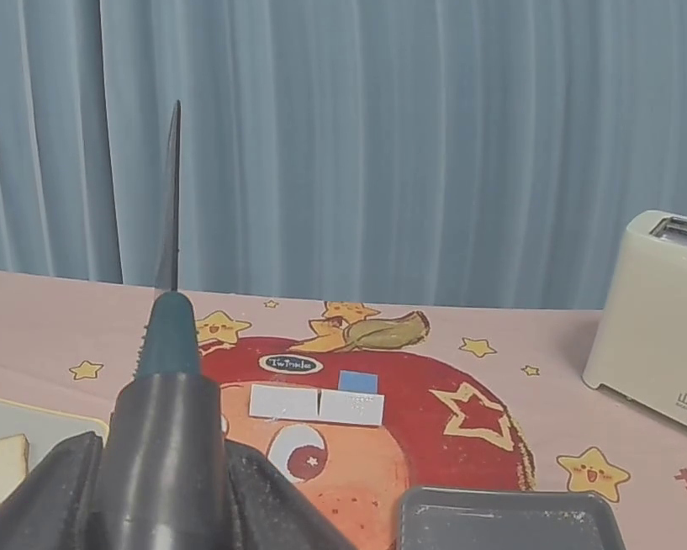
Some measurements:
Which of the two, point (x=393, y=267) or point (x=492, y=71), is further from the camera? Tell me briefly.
Point (x=393, y=267), I'd say.
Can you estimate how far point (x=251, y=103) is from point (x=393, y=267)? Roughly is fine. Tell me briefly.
Around 529mm, point to point.
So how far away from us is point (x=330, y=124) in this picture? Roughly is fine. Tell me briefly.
It's 1002mm away.
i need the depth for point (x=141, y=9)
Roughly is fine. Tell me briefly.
It's 884mm away.
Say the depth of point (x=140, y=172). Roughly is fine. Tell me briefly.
About 1016mm.
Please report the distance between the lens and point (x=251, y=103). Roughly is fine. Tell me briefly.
Its depth is about 1001mm.
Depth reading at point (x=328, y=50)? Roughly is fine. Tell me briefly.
Point (x=328, y=50) sits about 943mm away.
